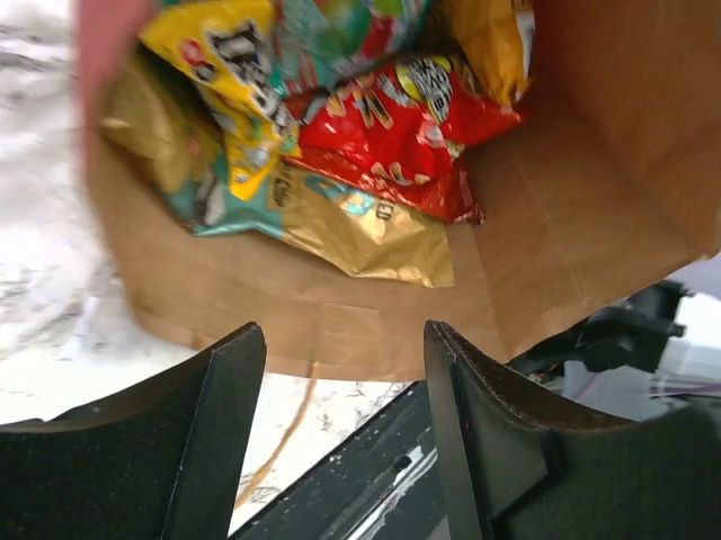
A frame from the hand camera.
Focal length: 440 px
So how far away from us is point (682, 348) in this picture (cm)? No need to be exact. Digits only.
37
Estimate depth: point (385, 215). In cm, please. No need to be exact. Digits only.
33
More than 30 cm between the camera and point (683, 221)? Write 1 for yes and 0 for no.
0
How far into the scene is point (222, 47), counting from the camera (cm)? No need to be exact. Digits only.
22
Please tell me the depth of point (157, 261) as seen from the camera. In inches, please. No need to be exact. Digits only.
9
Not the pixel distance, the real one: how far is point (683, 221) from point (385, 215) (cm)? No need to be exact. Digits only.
18
